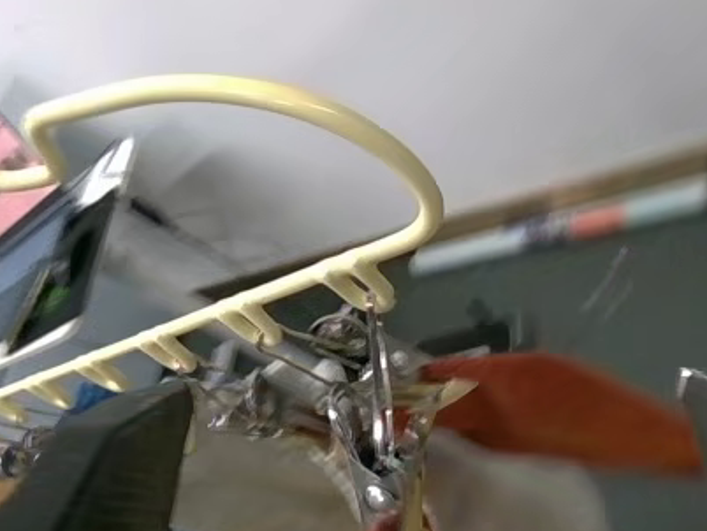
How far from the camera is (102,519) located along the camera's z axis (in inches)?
2.78

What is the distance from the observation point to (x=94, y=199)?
1.196 metres

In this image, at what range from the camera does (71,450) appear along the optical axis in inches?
2.91

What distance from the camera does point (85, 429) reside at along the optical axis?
3.06 inches
